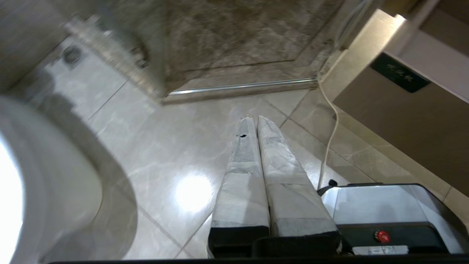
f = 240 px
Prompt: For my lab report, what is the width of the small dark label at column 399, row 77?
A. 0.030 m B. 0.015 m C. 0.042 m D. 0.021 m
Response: C

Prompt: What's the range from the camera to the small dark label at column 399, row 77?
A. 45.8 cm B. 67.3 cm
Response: A

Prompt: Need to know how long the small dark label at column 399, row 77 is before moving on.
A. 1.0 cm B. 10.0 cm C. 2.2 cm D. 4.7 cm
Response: B

